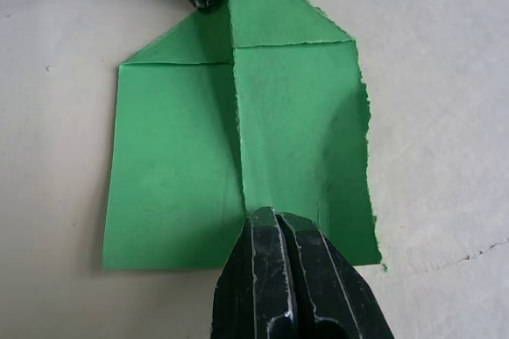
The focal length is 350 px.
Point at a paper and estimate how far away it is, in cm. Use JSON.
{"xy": [243, 120], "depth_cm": 11.8}
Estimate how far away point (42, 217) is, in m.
0.110
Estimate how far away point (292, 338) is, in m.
0.058
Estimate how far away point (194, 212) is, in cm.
10.8
